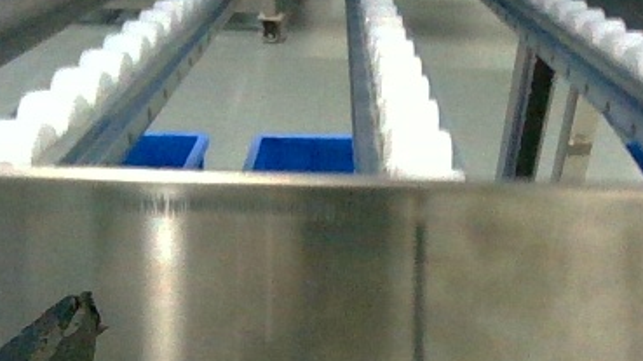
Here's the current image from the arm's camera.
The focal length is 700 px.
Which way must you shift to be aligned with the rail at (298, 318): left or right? Confirmed: left.
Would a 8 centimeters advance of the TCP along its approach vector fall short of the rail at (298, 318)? no
